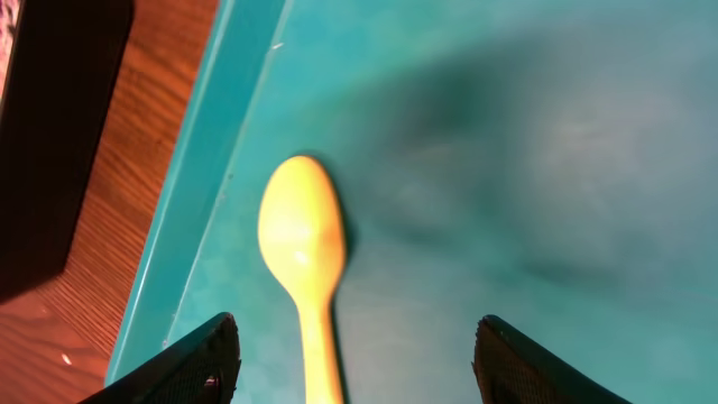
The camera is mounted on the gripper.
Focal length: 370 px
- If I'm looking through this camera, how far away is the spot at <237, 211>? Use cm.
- Somewhere near 15.2cm.
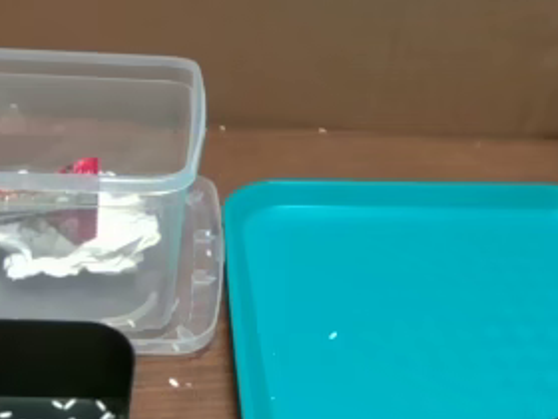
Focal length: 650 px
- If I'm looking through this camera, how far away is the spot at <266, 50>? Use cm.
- Somewhere near 58.6cm.
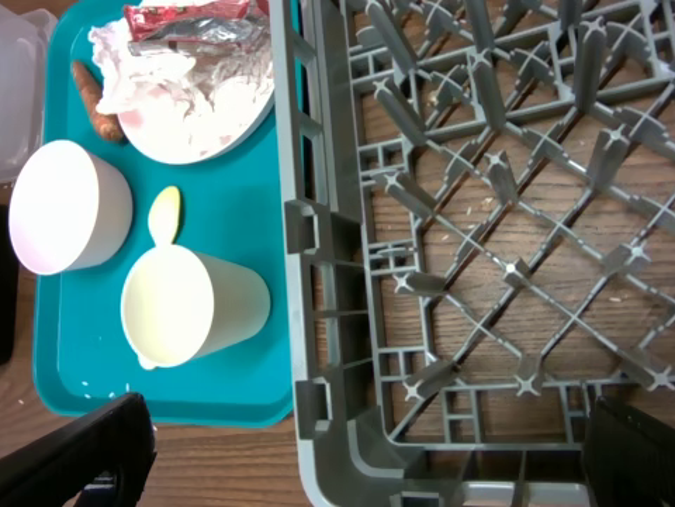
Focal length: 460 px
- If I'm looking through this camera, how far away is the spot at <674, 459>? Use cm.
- Somewhere near 6.5cm.
